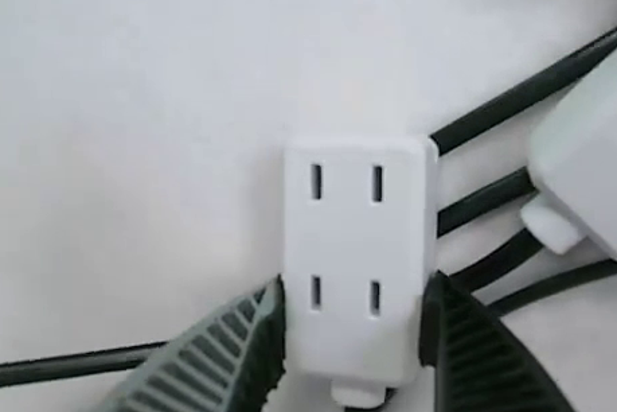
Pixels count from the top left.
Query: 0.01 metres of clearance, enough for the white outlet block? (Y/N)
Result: N
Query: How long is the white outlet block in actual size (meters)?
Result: around 0.056 metres
